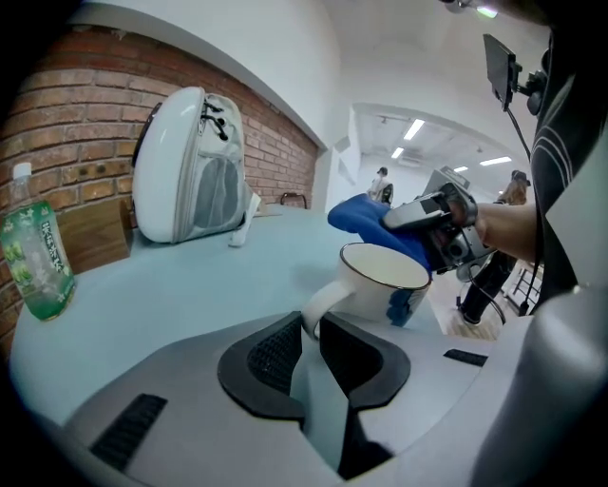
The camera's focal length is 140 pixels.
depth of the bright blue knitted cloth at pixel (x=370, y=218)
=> 165 millimetres
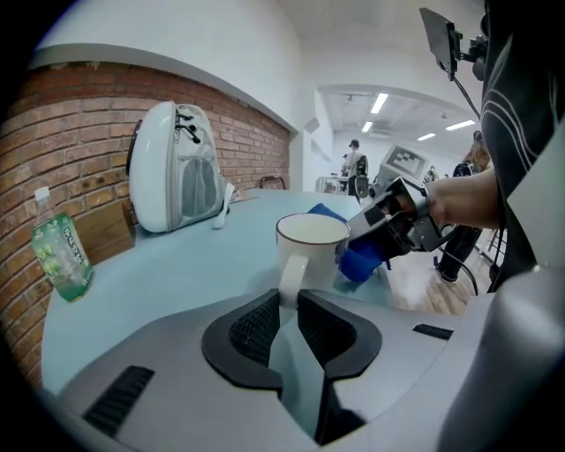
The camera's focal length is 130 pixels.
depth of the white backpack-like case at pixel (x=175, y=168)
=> 264 millimetres
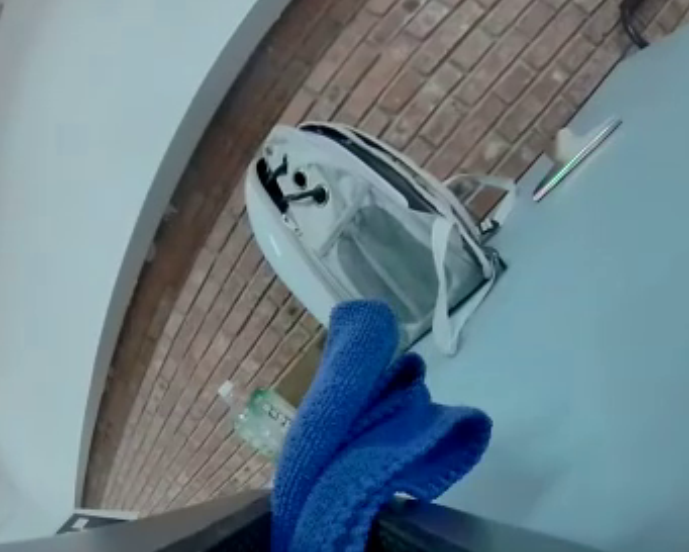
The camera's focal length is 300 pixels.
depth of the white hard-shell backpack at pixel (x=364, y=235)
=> 405 millimetres
